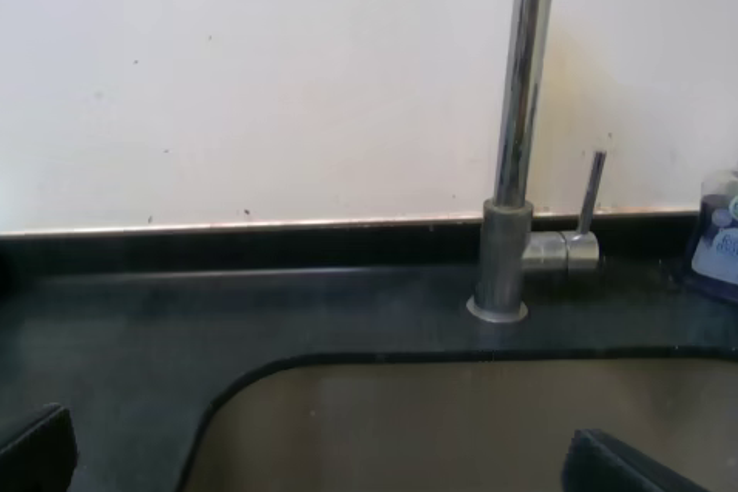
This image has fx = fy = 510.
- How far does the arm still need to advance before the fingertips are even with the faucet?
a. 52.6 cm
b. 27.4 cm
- b
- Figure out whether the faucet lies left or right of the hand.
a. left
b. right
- b
